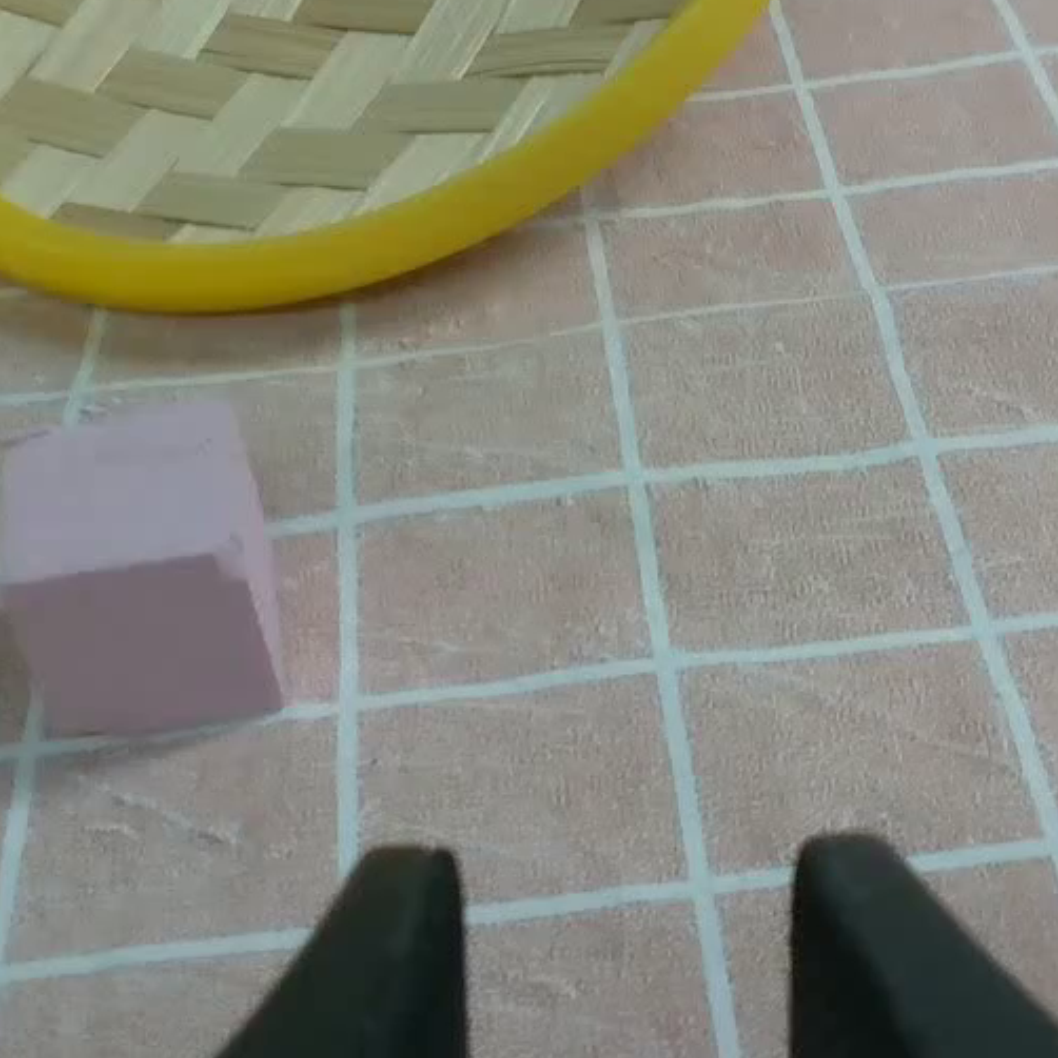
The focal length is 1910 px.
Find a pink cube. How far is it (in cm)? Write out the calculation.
Location: (138, 572)
Opposite edges: (107, 416), (166, 731)
Size in the image = sqrt((166 - 107)^2 + (731 - 416)^2) = 320 px
True size: about 4.8 cm
Depth = focal length * true size / size in the image = 1910 * 4.8 / 320 = 28.6 cm
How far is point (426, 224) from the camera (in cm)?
34.9
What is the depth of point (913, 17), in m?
0.419
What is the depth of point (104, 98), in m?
0.413
